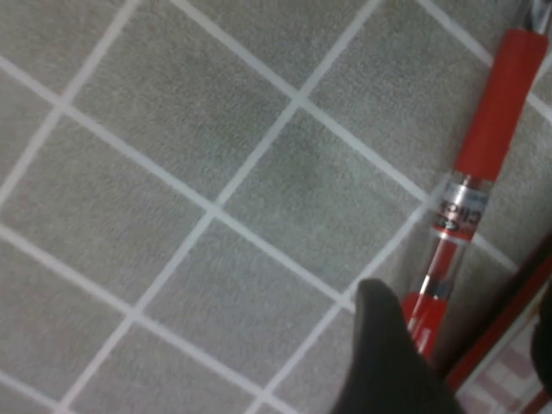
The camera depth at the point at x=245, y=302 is 6 inches.
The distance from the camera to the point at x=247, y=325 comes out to 6 inches.
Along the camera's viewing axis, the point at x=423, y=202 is 6 inches out.
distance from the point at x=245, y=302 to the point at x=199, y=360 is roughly 1 inch
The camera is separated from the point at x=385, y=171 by 6 inches.
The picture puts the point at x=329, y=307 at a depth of 6 inches.
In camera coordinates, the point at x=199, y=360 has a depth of 6 inches.
